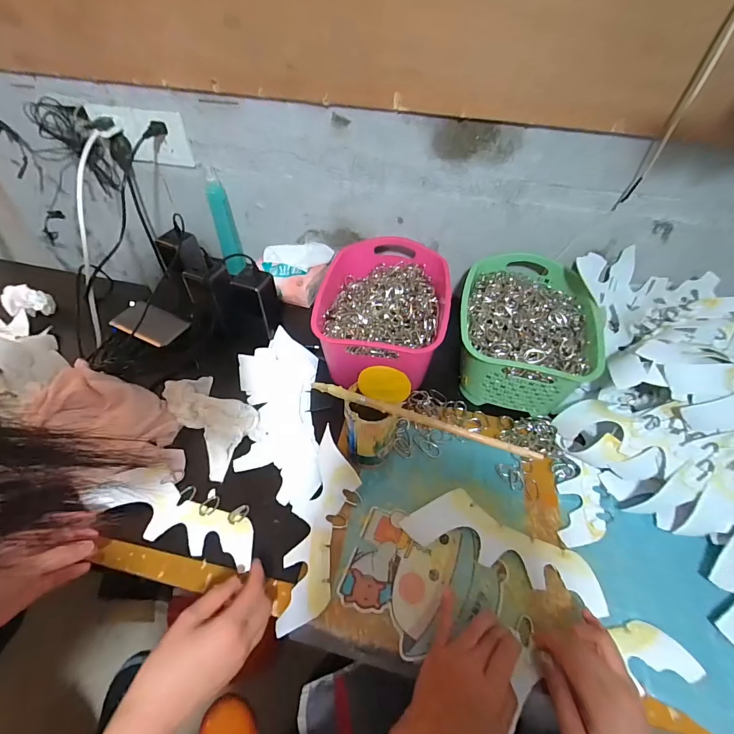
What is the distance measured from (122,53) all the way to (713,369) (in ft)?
3.101

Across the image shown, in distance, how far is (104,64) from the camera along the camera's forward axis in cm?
58.0

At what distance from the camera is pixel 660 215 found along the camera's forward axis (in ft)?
1.886

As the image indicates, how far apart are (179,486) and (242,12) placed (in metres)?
0.640

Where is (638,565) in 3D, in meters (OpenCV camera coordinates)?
(0.331, 0.241, 0.454)

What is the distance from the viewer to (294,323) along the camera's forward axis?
679mm

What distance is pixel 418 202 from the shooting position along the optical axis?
0.650 metres

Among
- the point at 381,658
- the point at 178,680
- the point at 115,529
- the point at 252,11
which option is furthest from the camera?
the point at 252,11

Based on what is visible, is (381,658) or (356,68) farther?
(356,68)

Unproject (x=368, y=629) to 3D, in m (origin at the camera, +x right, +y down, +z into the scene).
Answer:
(0.001, 0.283, 0.401)

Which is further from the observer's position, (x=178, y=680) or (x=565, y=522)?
(x=565, y=522)

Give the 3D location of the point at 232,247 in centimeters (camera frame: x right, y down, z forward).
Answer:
(-27.1, -24.0, 74.8)

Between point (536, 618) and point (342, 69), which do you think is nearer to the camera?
point (536, 618)

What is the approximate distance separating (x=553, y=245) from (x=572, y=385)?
27.1 centimetres

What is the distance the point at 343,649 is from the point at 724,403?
0.532 meters

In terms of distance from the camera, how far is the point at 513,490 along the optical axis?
507 millimetres

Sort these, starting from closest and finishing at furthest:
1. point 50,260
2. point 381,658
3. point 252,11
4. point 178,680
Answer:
point 178,680 → point 381,658 → point 252,11 → point 50,260

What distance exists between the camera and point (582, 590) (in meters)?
0.424

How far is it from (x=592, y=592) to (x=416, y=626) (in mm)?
204

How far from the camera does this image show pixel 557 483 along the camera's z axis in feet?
1.667

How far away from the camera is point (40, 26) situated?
0.555 metres

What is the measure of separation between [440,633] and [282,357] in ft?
1.371

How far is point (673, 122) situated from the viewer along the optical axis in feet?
1.535
